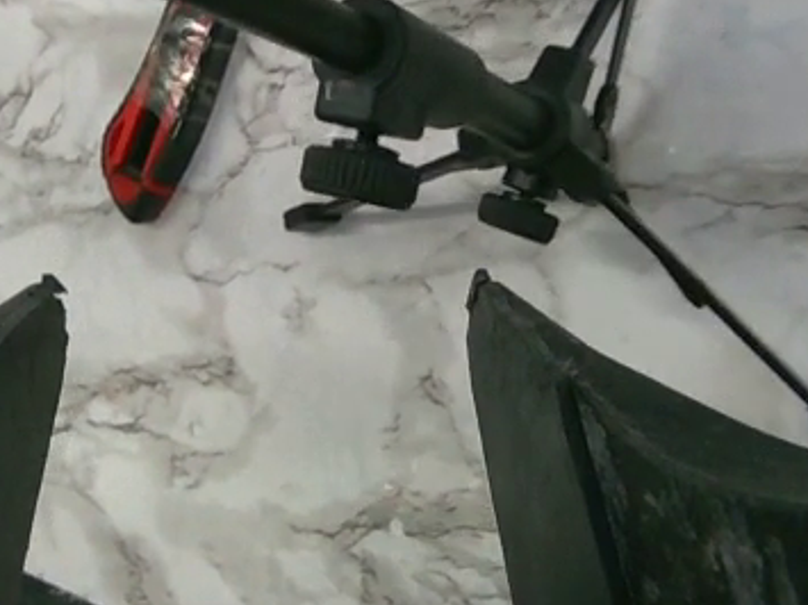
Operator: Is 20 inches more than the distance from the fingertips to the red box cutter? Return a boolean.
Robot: true
